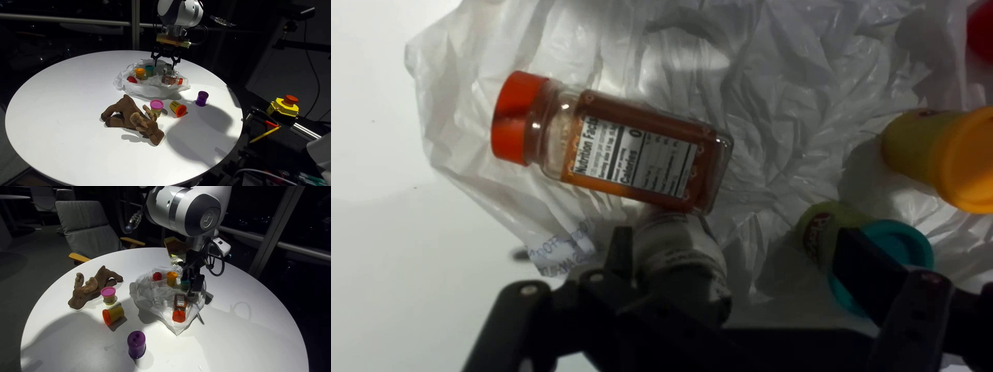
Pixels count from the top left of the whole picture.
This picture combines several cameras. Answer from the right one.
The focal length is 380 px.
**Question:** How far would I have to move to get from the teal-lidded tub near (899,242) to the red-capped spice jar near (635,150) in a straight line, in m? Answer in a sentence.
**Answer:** In the real scene, the teal-lidded tub near (899,242) and the red-capped spice jar near (635,150) are separated by 0.137 metres, point to point.

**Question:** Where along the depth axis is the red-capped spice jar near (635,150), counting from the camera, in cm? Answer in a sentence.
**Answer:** The red-capped spice jar near (635,150) has a depth from the camera of 16.9 centimetres.

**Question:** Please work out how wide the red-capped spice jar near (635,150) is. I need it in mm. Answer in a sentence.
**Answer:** From the image, the width of the red-capped spice jar near (635,150) is estimated at 44 millimetres.

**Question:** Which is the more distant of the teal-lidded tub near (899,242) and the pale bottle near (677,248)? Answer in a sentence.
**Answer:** Depth comparison of the teal-lidded tub near (899,242) and the pale bottle near (677,248): the farther is the teal-lidded tub.

